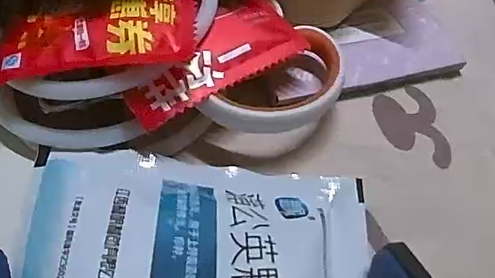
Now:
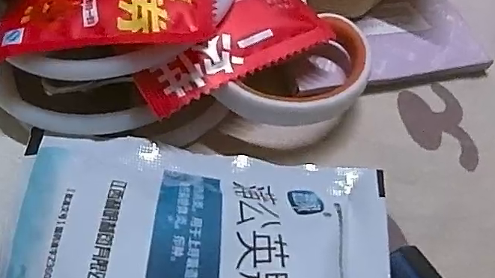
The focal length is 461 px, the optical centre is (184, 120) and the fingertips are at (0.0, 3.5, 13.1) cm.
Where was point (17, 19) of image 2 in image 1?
[14, 45]
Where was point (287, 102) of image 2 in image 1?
[266, 112]
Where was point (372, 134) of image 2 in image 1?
[348, 137]
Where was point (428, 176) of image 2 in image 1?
[402, 174]
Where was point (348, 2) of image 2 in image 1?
[323, 13]
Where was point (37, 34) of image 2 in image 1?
[33, 59]
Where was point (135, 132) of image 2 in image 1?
[127, 144]
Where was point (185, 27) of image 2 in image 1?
[168, 47]
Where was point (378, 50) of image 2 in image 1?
[353, 58]
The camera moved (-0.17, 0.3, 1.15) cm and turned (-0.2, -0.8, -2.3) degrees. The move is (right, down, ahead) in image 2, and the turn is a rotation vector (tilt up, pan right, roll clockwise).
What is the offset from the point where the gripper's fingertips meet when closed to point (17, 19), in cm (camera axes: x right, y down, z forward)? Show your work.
Match in image 1: (14, 45)
Lens distortion: noticeable, but triangulation still works here
With the camera's turn undone = (14, 45) rotated by (0.2, 0.8, 2.3) degrees = (24, 37)
Disparity in y = 37 - 19 = 18 px
Pixels from centre = 37 - 120 = -83 px
Depth = (focal length · move down - pixels from centre · move ahead) / disparity = (461 · 0.3 - (-83) · 1.15) / 18 = (138.3 - (-95.45)) / 18 = 233.75 / 18 = 13.0 cm
Right of the camera ≈ -5.0 cm
Down from the camera ≈ -3.0 cm
From the fingertips = (right, down, depth) - fingertips = (-5.0, -3.0, 13.0) - (0.0, 3.5, 13.1) = (-5.0, -6.5, -0.1) cm
Between the fingers? no
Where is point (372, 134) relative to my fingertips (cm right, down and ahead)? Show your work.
Match in image 1: (348, 137)
Lens distortion: too large to triangulate
Depth by eye ≈ 13.6 cm
Right of the camera ≈ 5.9 cm
Down from the camera ≈ 0.4 cm
From the fingertips = (right, down, depth) - fingertips = (5.9, 0.4, 13.6) - (0.0, 3.5, 13.1) = (5.9, -3.1, 0.5) cm
Between the fingers? no
